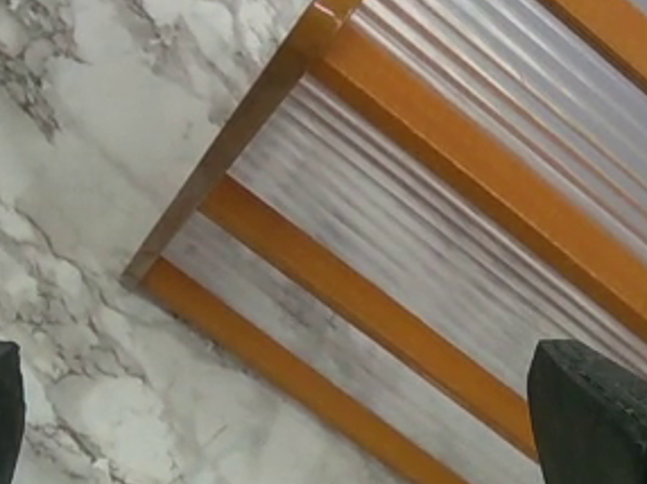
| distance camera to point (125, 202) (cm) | 53.2 |
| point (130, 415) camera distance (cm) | 49.9 |
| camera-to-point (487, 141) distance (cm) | 27.5 |
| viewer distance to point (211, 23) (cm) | 58.8 |
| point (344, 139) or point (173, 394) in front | point (173, 394) |
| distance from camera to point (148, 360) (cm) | 51.1 |
